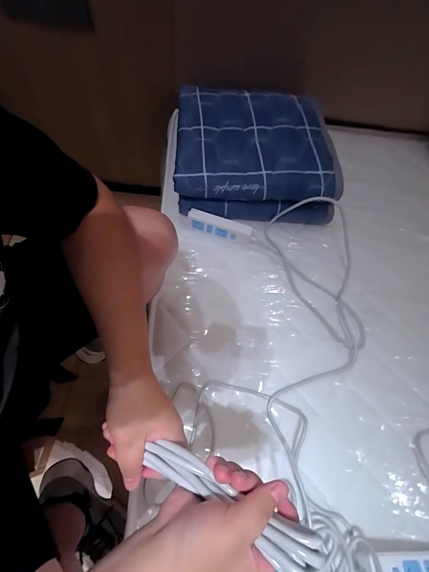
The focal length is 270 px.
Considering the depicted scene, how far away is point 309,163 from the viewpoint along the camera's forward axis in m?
0.64

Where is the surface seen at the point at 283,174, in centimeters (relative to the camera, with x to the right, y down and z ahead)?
(16.5, -26.6, 63.5)

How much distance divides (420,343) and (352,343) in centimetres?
17.3

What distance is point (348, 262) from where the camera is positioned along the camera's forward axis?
71.9 cm

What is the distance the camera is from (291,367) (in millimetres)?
583

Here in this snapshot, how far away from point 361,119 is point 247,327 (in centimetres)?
79.1

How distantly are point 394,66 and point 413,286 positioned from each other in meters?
0.52

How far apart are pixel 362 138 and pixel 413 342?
0.71m

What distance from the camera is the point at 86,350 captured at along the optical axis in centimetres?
69.1

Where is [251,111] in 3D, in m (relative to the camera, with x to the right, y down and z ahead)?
(0.098, -0.458, 0.697)

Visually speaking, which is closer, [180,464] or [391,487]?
[180,464]

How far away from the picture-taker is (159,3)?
0.62 metres

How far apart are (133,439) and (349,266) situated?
66.6cm

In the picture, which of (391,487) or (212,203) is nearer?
(391,487)

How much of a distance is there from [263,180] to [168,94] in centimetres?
56.6

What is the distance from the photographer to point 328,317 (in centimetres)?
63.7

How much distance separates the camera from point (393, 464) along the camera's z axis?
0.51 meters

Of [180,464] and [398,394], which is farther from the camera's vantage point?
[398,394]

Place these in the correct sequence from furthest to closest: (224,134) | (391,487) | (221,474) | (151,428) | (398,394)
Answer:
(224,134), (398,394), (391,487), (151,428), (221,474)

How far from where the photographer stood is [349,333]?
620 mm

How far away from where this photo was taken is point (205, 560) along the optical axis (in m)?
0.20

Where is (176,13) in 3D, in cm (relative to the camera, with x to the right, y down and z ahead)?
(-8.5, -61.3, 59.9)

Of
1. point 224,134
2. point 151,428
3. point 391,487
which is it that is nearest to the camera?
point 151,428
